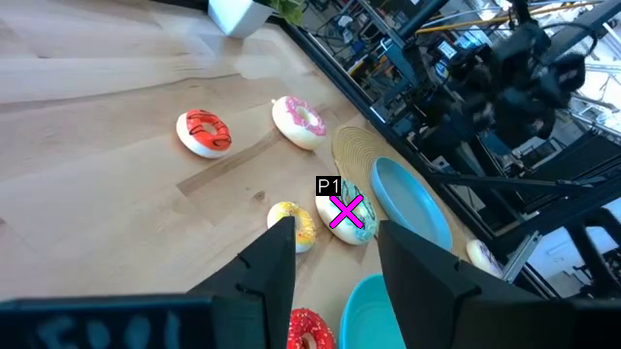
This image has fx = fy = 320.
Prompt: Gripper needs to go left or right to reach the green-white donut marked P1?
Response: With the gripper as reference, the green-white donut marked P1 sits to the right.

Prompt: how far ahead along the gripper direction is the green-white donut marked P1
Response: In the pointing direction, the distance still to close between the jaws and the green-white donut marked P1 is 8.6 in.

